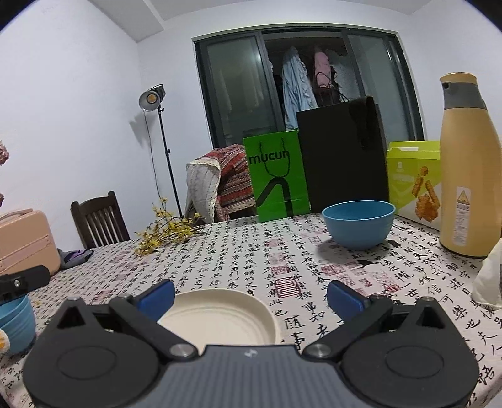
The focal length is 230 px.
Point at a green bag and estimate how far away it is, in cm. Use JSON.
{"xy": [278, 176], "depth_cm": 71.0}
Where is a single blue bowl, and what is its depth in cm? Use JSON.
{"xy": [359, 224], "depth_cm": 35.9}
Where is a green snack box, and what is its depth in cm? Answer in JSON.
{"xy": [414, 179], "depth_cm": 44.3}
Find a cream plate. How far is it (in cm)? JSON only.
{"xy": [220, 317], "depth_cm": 26.8}
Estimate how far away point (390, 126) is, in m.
2.097
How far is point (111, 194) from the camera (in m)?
1.283
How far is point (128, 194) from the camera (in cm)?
155.1
